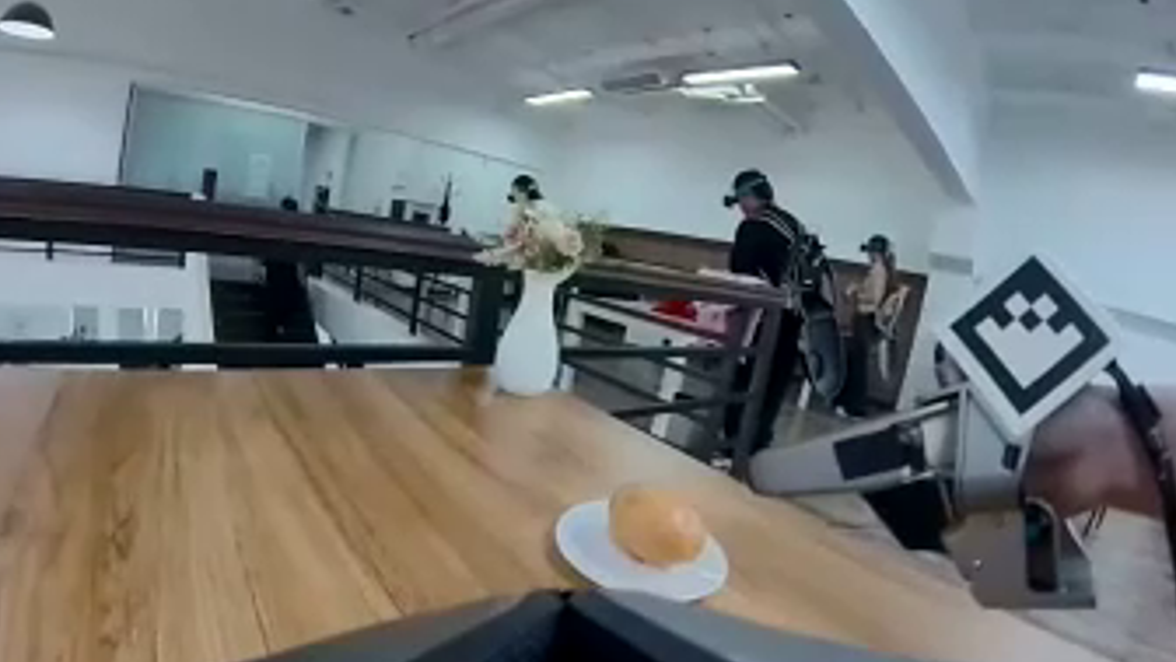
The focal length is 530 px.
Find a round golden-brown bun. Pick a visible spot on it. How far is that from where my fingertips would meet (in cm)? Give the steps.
Where the fingertips would meet: at (575, 557), depth ≈ 11.0 cm
Round golden-brown bun: at (652, 523), depth ≈ 40.3 cm
Forward = object depth - fingertip depth = 40.3 - 11.0 = 29.3 cm
Right of the fingertips ≈ 8.3 cm
Down from the fingertips ≈ 11.5 cm
Straight-line distance = sqrt(forward^2 + right^2 + down^2) = sqrt(29.3^2 + 8.3^2 + 11.5^2) = 32.6 cm
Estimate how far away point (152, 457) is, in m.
0.41
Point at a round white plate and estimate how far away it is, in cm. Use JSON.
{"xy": [582, 534], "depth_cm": 42.5}
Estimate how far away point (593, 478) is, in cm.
55.2
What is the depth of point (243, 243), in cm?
73.7
